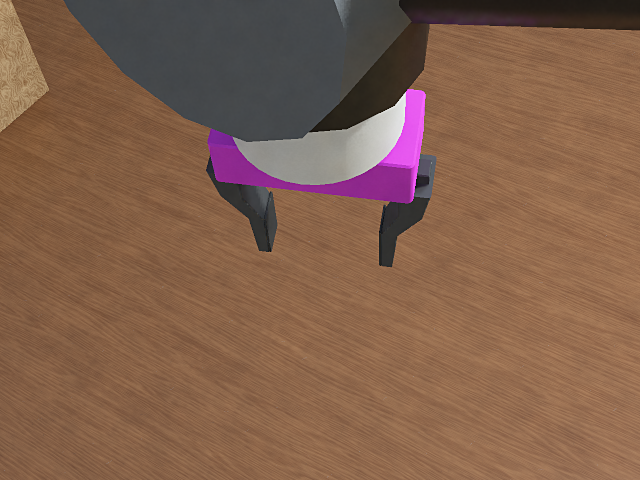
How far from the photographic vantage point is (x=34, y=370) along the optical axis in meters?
1.906

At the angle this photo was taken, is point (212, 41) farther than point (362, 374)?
No

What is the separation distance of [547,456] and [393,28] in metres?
1.473

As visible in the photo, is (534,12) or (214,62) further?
(214,62)

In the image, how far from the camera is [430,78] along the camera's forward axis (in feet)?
7.524

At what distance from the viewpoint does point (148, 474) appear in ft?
5.673

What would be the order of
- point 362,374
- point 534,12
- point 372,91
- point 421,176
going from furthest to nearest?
point 362,374, point 421,176, point 372,91, point 534,12

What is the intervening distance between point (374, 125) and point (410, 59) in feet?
0.107

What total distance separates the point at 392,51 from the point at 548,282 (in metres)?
1.612

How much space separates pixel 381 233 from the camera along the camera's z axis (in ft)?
1.478

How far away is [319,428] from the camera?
1.743 meters

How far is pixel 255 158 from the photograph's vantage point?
37.9 centimetres

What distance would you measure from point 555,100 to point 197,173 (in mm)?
767

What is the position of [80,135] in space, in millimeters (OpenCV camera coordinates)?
(-533, -233, 2326)

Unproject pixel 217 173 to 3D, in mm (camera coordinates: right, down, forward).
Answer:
(-40, -26, 410)

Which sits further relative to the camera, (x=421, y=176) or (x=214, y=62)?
(x=421, y=176)

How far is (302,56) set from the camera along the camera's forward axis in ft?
0.866

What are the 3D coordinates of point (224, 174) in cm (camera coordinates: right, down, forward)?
(-3.7, -2.6, 41.0)

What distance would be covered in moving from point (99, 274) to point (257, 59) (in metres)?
1.817

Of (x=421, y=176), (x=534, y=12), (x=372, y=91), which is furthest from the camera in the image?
(x=421, y=176)

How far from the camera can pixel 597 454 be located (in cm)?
164.4

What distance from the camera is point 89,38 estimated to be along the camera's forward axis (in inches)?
100.96
